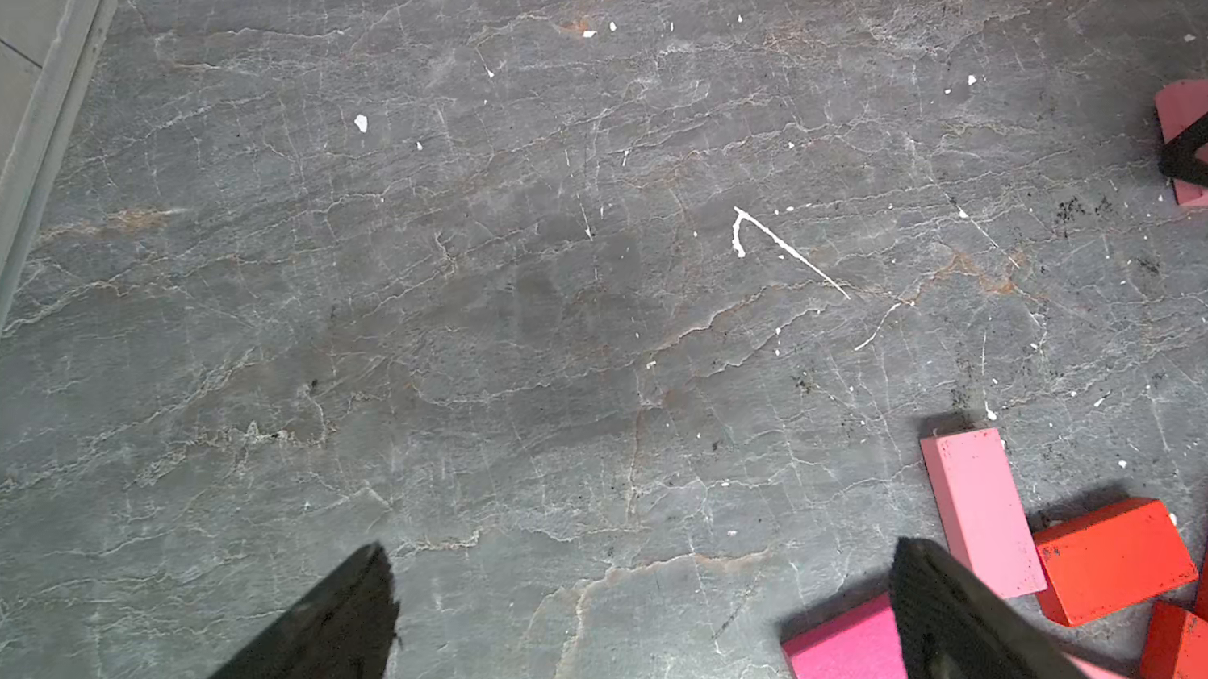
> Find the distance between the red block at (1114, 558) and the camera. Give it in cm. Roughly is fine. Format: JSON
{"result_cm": 22}
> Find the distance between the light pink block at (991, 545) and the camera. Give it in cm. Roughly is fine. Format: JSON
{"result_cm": 22}
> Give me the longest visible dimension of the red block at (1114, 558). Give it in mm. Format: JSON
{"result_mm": 59}
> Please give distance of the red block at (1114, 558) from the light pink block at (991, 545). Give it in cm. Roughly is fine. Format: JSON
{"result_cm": 5}
